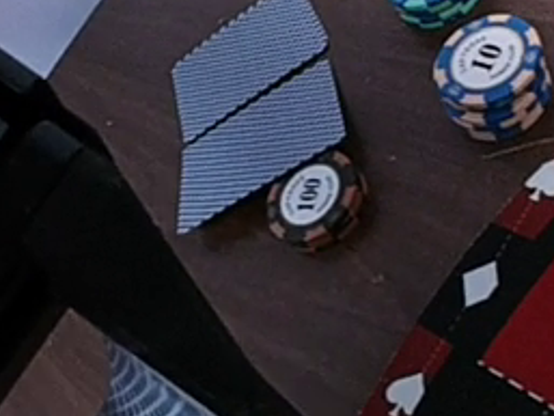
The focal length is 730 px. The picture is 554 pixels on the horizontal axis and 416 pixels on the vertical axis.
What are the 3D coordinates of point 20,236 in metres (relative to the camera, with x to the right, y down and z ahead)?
(-0.041, 0.004, 0.111)

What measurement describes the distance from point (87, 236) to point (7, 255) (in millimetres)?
13

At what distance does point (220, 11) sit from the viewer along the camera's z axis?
1.304 ft

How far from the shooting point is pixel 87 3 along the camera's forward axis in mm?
517

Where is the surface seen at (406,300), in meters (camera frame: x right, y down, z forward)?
(0.044, 0.031, 0.244)

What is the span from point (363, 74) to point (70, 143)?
0.693ft

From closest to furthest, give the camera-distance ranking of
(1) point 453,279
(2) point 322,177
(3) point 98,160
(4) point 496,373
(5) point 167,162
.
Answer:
(3) point 98,160, (4) point 496,373, (1) point 453,279, (2) point 322,177, (5) point 167,162

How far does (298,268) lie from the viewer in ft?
0.91

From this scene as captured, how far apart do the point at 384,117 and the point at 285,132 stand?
0.05 meters

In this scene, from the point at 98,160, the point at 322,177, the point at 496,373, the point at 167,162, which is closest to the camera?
the point at 98,160

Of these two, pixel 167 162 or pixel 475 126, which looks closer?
pixel 475 126

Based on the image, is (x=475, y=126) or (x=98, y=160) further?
(x=475, y=126)

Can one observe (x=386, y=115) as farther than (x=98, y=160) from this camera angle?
Yes

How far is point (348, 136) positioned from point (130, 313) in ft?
0.64

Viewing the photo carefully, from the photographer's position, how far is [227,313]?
28.8 cm

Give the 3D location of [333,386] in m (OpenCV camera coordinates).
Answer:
(0.019, 0.061, 0.244)

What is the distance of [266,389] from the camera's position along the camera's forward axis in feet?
0.41

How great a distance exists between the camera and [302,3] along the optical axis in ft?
1.17

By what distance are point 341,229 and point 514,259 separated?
6.9cm

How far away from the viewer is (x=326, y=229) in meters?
0.27

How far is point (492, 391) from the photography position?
0.683 feet

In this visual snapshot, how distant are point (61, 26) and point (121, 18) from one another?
6.9 centimetres

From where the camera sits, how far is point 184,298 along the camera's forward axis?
117mm
